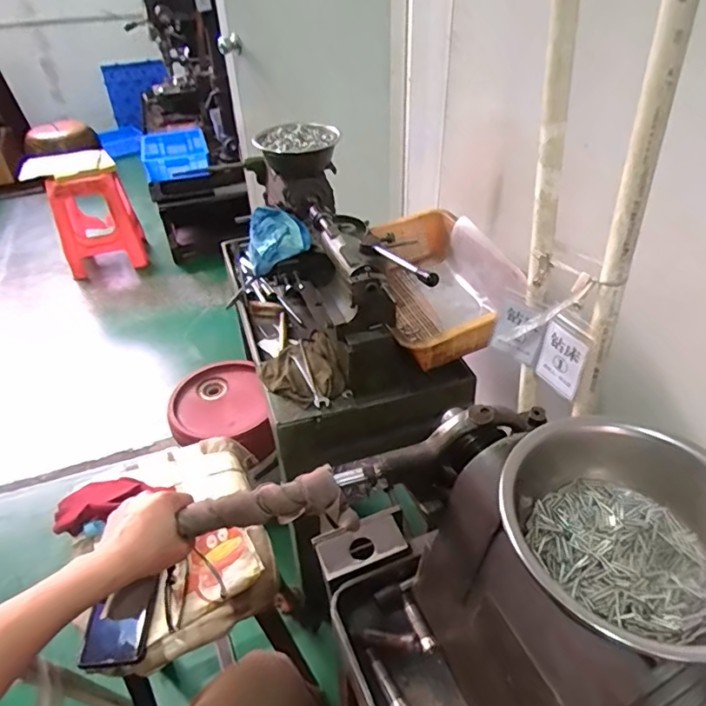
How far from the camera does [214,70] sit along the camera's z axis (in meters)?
2.332

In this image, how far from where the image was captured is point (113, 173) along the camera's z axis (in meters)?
2.549

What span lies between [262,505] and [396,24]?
1415mm

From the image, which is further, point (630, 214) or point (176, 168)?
point (176, 168)

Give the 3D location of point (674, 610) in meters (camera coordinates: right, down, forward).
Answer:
(0.222, 0.178, 0.360)

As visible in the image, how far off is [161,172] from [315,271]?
198.6 centimetres

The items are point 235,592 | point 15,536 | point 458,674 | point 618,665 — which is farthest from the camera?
point 15,536

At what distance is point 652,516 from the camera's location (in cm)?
42.3

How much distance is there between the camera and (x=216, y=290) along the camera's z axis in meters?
2.763

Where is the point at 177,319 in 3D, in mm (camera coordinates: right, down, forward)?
(-822, -157, 2448)

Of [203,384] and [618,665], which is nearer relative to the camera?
[618,665]

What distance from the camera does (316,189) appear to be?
105.6 cm

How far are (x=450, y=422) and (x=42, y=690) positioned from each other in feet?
2.363

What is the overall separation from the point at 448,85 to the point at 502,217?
367mm

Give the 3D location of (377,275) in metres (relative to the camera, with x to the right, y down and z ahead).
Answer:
(0.039, -0.122, 0.816)

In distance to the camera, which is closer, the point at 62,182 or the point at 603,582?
the point at 603,582

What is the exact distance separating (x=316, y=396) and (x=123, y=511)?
42.9cm

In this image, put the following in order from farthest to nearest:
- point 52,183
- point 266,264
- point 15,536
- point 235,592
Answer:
point 52,183 > point 15,536 > point 266,264 > point 235,592

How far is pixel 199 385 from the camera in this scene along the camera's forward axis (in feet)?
4.861

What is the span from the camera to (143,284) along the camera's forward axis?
2703 mm

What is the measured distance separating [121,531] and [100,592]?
6.0cm

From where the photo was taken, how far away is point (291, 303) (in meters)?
1.233

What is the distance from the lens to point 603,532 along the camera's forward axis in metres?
0.409
